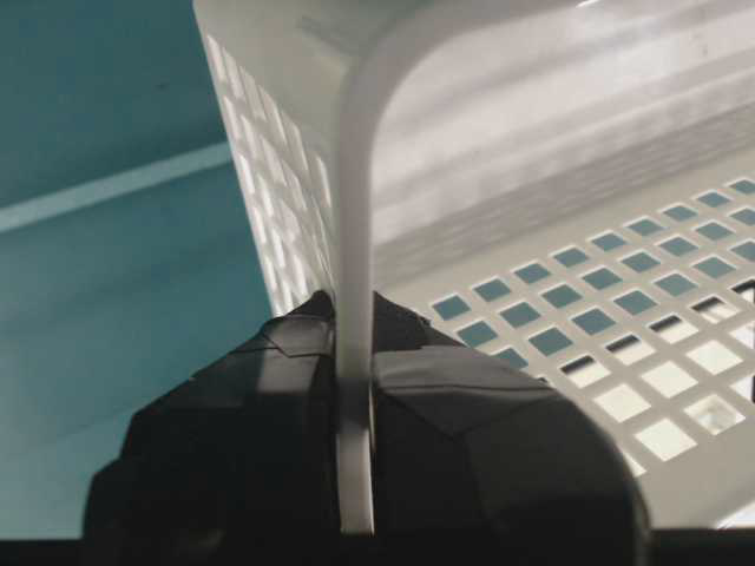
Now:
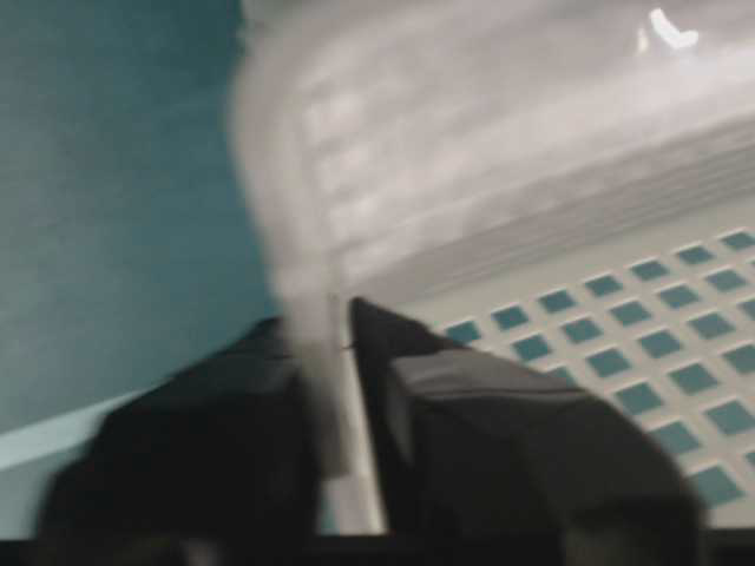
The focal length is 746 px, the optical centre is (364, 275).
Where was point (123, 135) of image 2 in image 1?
[29, 41]
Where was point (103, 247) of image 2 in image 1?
[18, 101]
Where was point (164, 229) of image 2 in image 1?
[51, 93]
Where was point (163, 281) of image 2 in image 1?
[51, 122]
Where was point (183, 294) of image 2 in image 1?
[62, 131]
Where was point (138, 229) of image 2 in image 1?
[37, 92]
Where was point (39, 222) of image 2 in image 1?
out of view
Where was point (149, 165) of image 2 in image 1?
[42, 57]
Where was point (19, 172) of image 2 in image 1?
out of view
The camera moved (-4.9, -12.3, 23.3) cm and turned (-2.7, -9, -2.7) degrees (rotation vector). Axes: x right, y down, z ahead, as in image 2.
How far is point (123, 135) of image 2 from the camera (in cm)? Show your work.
Match in image 1: (29, 41)
Lens distortion: small
Without the rotation = (29, 41) rotated by (2.7, 9, 2.7) degrees = (169, 3)
Shift in y = 3 - 135 = -132 px
Pixels from centre = 3 - 275 = -272 px
Depth = (focal length × move down - pixels from centre × move ahead) / shift = (746 × (-12.3) - (-272) × 23.3) / (-132) = (-9175.8 - (-6337.6)) / (-132) = -2838.2 / (-132) = 21.5 cm
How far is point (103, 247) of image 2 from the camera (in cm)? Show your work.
Match in image 1: (18, 101)
Lens distortion: small
Without the rotation = (18, 101) rotated by (2.7, 9, 2.7) degrees = (157, 62)
Shift in y = 62 - 247 = -185 px
Pixels from centre = 62 - 275 = -213 px
Depth = (focal length × move down - pixels from centre × move ahead) / shift = (746 × (-12.3) - (-213) × 23.3) / (-185) = (-9175.8 - (-4962.9)) / (-185) = -4212.9 / (-185) = 22.8 cm
